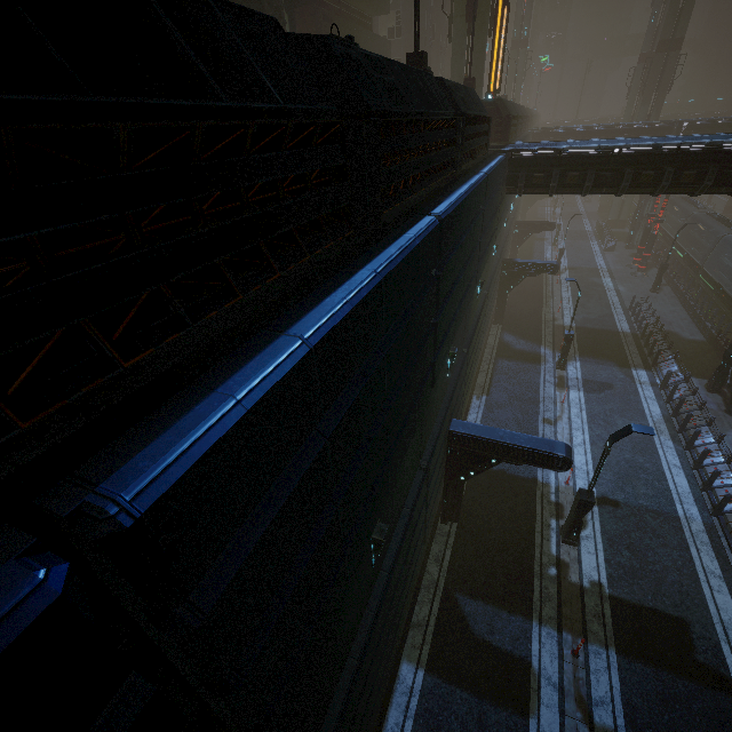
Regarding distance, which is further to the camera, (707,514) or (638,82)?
(638,82)

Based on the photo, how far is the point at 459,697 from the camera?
32.9ft

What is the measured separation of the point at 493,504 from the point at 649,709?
669 centimetres

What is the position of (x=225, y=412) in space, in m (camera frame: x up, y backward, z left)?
(-0.26, -2.05, 0.79)

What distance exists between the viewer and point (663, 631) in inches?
433

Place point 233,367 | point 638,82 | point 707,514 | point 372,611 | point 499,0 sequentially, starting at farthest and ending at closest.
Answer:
1. point 638,82
2. point 499,0
3. point 707,514
4. point 372,611
5. point 233,367

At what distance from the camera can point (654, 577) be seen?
1231 centimetres

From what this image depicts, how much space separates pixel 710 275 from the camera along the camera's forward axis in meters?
28.4

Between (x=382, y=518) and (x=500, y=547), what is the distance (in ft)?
30.4

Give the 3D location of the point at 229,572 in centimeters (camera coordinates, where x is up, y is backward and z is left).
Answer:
(-128, -227, 85)

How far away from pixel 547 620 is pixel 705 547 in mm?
6792

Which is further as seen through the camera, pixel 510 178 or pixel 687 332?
pixel 687 332

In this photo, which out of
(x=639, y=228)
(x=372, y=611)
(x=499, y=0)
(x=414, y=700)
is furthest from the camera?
(x=639, y=228)

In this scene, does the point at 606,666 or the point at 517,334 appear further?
the point at 517,334

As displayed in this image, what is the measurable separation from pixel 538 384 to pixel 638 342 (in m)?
9.37

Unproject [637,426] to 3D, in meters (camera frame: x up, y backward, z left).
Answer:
(-1.71, -10.41, -7.73)

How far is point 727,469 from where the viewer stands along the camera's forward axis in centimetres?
1490

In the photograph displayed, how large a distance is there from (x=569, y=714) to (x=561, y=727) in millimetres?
396

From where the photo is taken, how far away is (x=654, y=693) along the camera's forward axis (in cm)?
986

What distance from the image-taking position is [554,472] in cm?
1616

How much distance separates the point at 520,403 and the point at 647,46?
5665 cm

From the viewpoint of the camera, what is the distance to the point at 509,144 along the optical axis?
17844 millimetres

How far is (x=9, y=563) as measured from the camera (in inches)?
52.6
